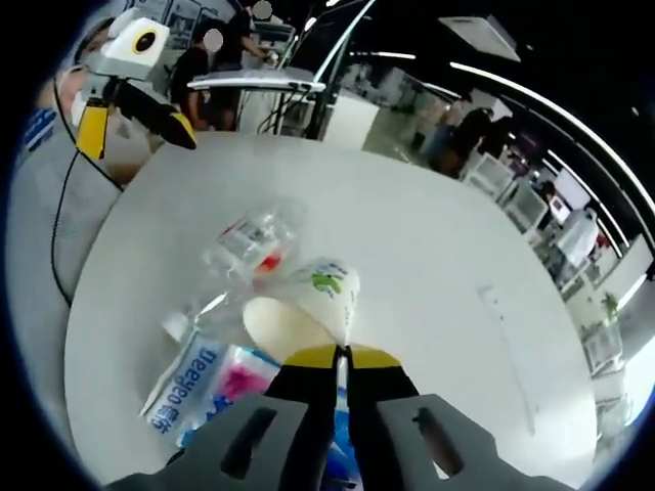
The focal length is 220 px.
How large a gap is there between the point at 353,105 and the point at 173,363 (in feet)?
6.391

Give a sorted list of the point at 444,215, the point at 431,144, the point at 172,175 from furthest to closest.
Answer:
the point at 431,144 > the point at 444,215 > the point at 172,175

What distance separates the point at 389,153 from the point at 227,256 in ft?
10.474

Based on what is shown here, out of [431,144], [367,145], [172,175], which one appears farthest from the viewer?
[431,144]

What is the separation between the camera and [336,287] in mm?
139

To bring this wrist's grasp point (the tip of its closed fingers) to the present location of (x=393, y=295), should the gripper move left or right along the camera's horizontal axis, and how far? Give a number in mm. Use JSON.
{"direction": "right", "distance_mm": 53}

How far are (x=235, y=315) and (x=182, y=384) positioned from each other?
8.1 cm

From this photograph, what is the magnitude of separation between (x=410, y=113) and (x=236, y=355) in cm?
507.0

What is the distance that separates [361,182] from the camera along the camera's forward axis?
40.9 cm

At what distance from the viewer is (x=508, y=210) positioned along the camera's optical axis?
6.335ft

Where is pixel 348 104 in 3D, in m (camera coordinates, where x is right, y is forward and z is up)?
(0.082, 1.525, 1.214)

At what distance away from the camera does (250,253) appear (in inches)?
6.16

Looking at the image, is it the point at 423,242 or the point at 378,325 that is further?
the point at 423,242

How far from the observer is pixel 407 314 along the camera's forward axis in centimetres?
23.1

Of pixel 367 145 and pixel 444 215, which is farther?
pixel 367 145

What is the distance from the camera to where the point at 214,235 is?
216mm

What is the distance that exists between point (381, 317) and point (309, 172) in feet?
0.921

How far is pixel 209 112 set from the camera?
3.797 ft

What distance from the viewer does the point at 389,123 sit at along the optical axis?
4.072m

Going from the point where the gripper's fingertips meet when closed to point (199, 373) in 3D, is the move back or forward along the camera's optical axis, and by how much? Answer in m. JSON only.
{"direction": "back", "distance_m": 0.020}

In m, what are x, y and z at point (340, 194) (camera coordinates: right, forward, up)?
(0.003, 0.351, 0.090)

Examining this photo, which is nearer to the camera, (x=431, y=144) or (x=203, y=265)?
(x=203, y=265)

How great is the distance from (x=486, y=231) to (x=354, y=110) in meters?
1.594

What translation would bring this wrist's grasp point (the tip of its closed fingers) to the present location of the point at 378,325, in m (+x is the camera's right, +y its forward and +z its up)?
(0.029, 0.082, -0.023)

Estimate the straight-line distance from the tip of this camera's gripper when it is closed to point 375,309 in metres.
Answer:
0.099

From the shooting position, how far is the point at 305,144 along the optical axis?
0.460 m

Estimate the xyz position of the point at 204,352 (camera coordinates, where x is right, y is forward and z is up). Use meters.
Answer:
(-0.093, 0.117, -0.071)
